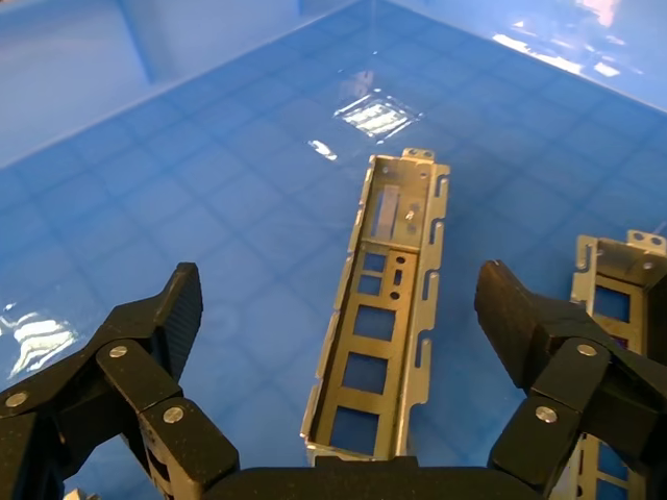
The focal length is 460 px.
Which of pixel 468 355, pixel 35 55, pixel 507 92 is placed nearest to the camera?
pixel 468 355

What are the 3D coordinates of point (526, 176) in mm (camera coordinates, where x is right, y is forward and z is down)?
(84, 202, -32)

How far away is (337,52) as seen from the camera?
26.1cm

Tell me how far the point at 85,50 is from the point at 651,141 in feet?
0.865

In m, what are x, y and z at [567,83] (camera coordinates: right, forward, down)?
(0.122, 0.243, -0.087)

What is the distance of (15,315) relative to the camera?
0.158 metres

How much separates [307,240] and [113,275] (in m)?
0.076

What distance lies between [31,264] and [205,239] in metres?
0.068

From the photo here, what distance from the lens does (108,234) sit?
0.180 m

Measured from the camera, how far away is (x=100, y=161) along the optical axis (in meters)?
0.206

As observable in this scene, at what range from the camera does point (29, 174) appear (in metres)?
0.201

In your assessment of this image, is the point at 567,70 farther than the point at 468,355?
Yes

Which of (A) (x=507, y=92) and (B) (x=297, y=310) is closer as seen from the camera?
(B) (x=297, y=310)

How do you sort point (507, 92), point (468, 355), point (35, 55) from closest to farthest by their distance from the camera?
point (468, 355) → point (35, 55) → point (507, 92)

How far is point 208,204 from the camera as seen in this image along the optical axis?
190 mm

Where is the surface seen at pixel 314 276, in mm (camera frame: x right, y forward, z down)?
(-7, 168, 10)

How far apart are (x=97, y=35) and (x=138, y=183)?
0.237 feet

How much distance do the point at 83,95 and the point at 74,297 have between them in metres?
0.107

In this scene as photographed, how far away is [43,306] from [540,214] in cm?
19.6

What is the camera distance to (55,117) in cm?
20.8

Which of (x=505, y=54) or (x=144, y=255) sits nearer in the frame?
(x=144, y=255)

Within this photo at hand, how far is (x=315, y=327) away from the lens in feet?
0.511

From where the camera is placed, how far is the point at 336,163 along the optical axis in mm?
205
